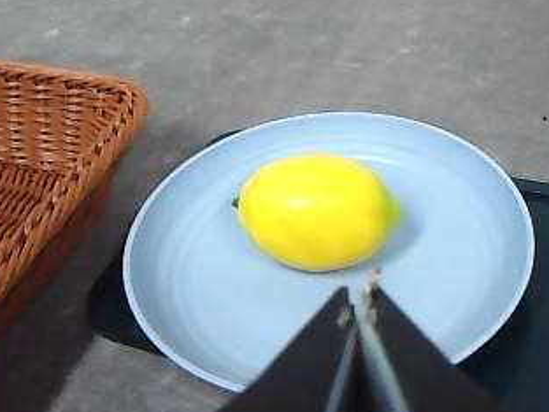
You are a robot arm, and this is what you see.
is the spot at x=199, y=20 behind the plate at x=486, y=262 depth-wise yes
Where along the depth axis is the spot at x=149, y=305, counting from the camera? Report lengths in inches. about 14.6 in
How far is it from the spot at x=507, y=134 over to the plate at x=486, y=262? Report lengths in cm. about 12.4 cm
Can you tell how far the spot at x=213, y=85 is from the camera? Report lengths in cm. about 55.0 cm
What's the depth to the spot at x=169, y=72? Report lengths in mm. about 568 mm
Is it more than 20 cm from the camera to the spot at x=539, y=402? yes
